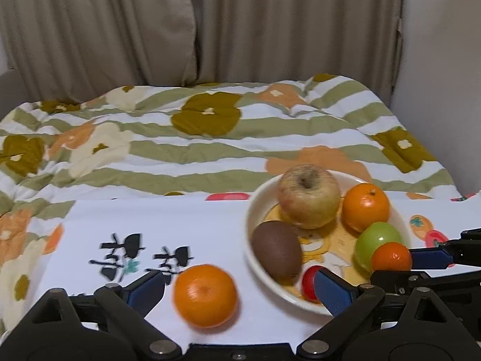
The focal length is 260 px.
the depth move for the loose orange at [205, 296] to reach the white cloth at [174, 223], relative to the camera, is farther
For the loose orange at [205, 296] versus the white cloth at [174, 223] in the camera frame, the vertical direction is down.
